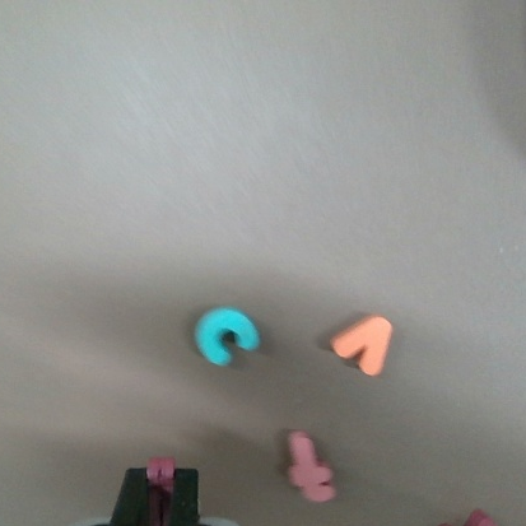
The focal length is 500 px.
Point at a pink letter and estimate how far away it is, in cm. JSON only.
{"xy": [308, 466], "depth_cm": 22.4}
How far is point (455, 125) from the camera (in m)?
0.20
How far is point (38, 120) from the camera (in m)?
0.21
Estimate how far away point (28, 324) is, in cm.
22.5
